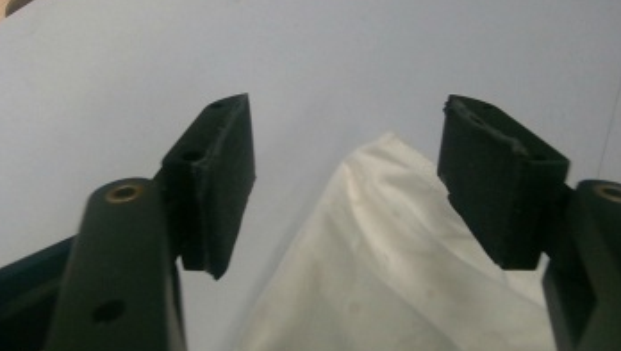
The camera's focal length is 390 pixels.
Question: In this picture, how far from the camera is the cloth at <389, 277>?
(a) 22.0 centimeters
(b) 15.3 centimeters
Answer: b

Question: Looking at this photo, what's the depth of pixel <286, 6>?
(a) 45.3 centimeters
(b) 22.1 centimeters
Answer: b

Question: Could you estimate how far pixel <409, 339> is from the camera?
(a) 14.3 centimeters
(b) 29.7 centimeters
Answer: a

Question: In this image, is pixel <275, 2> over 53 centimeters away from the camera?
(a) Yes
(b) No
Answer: b

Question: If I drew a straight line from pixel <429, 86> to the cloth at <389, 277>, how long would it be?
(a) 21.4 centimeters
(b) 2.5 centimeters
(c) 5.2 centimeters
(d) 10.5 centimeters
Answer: d

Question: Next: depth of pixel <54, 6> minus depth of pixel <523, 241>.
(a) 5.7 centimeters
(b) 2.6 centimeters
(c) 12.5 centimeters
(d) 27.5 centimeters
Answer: c

